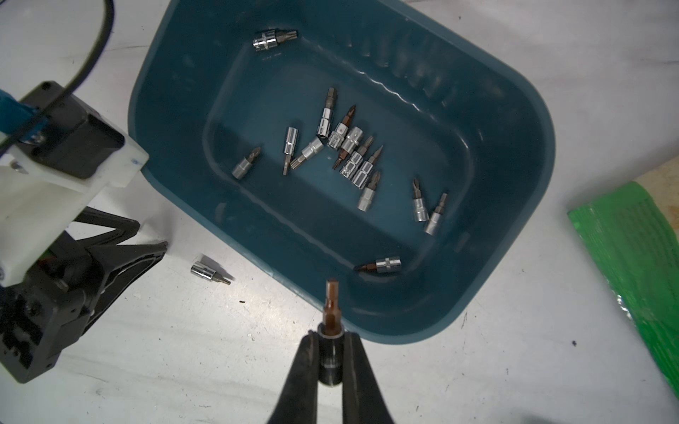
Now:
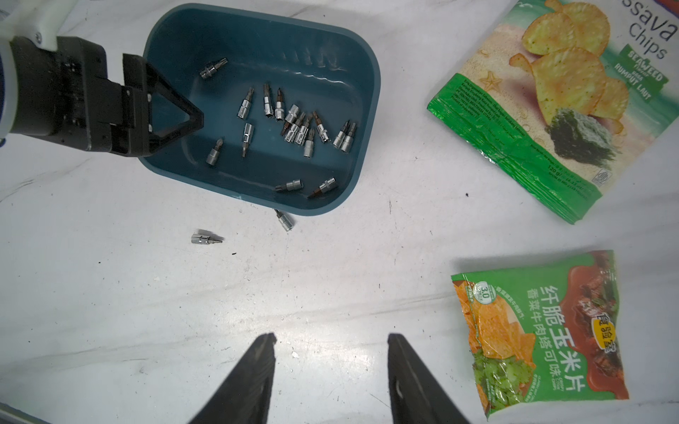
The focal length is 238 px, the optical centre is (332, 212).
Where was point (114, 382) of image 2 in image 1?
[63, 392]
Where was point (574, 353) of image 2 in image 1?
out of view
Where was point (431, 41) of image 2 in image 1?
[608, 114]
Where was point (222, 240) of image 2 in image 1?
[230, 280]
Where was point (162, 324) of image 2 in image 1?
[133, 350]
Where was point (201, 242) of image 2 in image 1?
[203, 274]
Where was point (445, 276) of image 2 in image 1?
out of view
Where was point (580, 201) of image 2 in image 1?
out of view
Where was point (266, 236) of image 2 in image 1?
[289, 295]
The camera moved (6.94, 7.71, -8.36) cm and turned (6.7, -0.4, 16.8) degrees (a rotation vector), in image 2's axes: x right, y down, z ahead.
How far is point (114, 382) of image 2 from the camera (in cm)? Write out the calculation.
Match in image 1: (63, 392)
Lens distortion: small, but non-square pixels can throw off triangulation
Depth by eye: about 31.6 cm
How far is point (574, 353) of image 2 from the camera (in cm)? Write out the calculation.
Match in image 1: out of view, so can't triangulate
Depth by eye: about 22.1 cm
